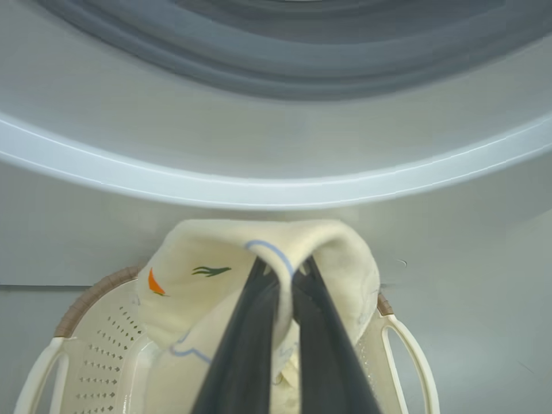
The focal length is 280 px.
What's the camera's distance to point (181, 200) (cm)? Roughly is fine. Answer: ~18cm
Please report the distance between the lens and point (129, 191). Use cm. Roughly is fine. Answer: ~17cm
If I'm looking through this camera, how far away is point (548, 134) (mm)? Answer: ~165mm
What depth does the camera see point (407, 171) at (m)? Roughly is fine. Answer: ~0.20m
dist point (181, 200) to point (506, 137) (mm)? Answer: ~214mm
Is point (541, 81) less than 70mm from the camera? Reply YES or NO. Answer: NO
